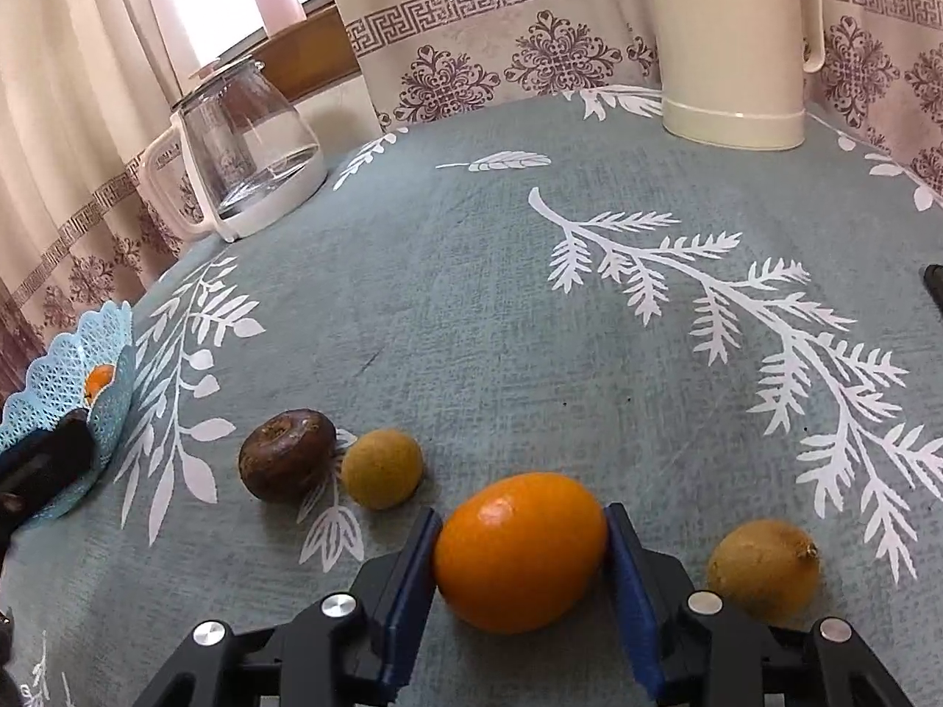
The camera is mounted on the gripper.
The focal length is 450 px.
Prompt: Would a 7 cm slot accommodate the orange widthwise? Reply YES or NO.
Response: YES

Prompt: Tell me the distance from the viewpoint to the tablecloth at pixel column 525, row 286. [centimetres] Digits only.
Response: 20.6

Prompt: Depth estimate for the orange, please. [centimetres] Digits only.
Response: 9.6

